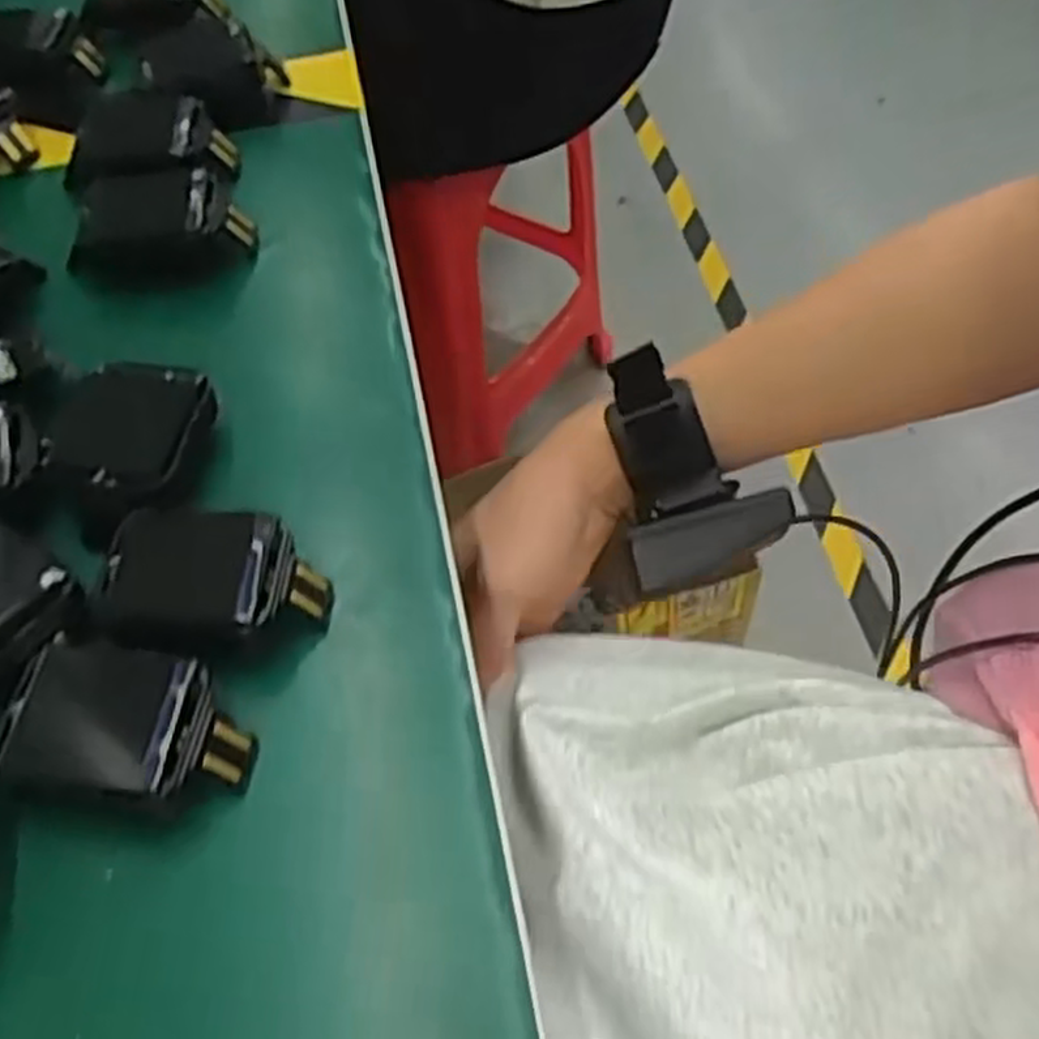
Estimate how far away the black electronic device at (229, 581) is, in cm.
22.0
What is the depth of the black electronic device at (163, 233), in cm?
28.8
